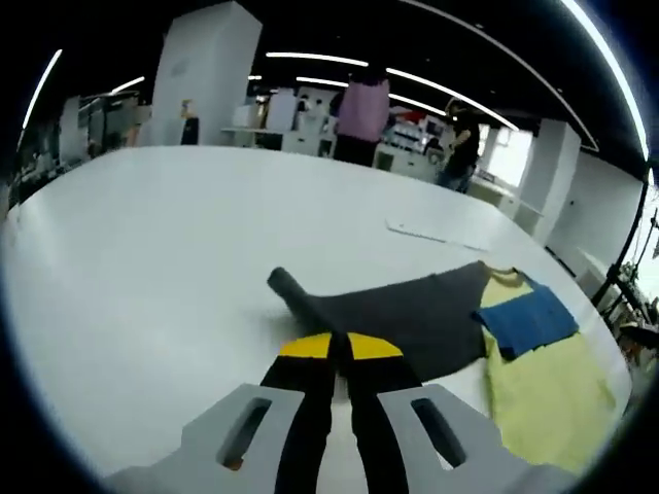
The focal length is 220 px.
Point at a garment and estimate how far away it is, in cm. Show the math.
Pixel: (351, 149)
Edges: (335, 146), (374, 155)
Apparent span = sqrt((374 - 335)**2 + (155 - 146)**2) = 40 px
Real span ~ 34.3 cm
Depth = focal length * real span / apparent span = 220 * 34.3 / 40 = 188.6 cm
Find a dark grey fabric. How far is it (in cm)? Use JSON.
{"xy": [422, 316], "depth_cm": 22.5}
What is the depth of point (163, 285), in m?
0.183
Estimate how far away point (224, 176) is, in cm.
51.2
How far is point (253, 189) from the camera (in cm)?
46.0
